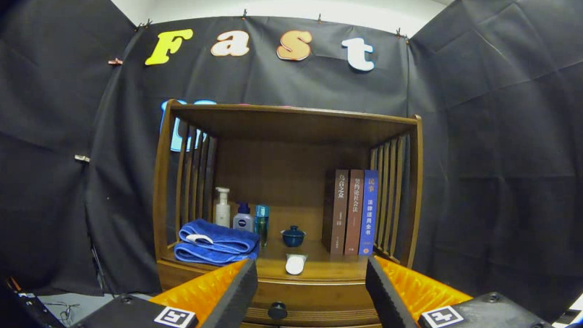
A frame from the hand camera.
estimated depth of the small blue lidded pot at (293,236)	64.4 centimetres
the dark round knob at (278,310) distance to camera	34.8 centimetres
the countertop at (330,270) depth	46.9 centimetres
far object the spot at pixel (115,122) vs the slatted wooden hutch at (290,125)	The spot at pixel (115,122)
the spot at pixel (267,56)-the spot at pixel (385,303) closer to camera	The spot at pixel (385,303)
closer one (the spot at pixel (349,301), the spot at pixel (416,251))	The spot at pixel (349,301)
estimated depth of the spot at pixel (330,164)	78.3 centimetres
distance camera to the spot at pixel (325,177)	77.5 centimetres
